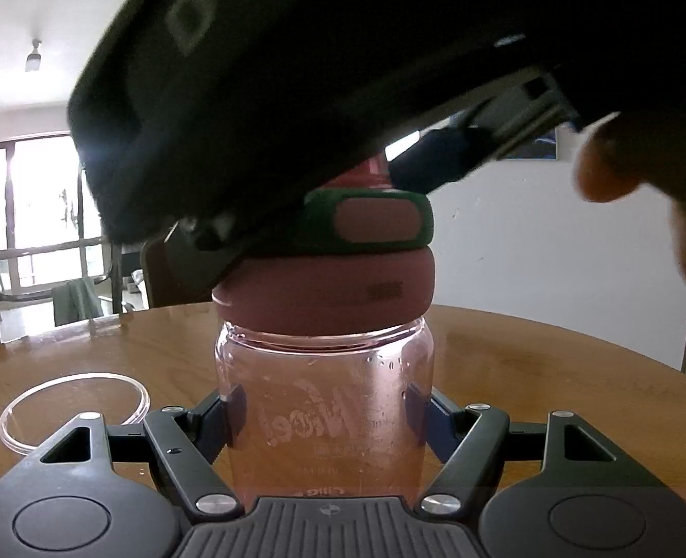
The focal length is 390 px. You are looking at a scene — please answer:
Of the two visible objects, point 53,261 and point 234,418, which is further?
point 53,261

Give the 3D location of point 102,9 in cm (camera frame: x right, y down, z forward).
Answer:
(-129.7, -150.8, 141.9)

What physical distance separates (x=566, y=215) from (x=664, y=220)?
21.5 cm

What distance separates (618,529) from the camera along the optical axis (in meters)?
0.041

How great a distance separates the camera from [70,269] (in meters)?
3.490

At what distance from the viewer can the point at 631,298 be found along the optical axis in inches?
23.18

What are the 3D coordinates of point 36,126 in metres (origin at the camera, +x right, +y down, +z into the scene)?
(-3.294, -1.725, 2.968)

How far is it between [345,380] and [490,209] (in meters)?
0.825

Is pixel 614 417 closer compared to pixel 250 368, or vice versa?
pixel 250 368

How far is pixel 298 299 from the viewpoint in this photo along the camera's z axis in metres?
0.090

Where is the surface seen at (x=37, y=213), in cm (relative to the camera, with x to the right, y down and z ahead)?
(-327.1, -76.6, 316.7)

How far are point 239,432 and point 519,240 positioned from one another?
2.628 ft

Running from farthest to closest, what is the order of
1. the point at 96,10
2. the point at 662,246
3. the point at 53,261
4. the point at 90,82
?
the point at 53,261 → the point at 96,10 → the point at 662,246 → the point at 90,82

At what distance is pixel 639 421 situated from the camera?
256 millimetres

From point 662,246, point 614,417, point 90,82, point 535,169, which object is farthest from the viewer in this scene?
point 535,169

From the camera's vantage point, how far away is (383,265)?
0.091 meters

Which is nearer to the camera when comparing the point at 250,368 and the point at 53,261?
the point at 250,368

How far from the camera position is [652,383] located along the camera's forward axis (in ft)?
1.066

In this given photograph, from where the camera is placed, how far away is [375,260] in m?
0.091

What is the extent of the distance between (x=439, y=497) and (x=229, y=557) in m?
0.037

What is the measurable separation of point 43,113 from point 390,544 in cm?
472.1

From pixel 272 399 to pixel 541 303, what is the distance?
79.2 cm

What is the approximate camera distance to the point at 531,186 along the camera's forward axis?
2.458 ft
